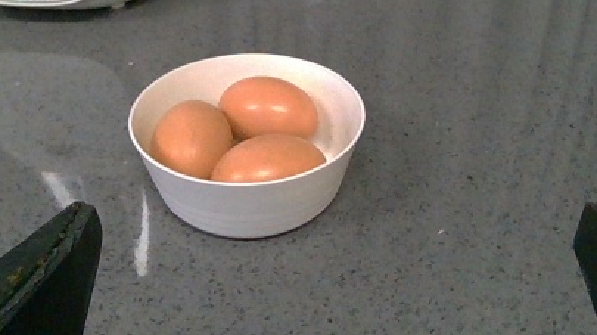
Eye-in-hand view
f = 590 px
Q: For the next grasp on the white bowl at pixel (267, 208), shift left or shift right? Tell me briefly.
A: Left, that's it.
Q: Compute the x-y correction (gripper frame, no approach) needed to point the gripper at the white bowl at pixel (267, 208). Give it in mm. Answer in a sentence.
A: Move 14 mm to the left and 107 mm down.
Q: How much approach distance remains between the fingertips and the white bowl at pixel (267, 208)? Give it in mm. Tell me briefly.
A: Around 123 mm to go.
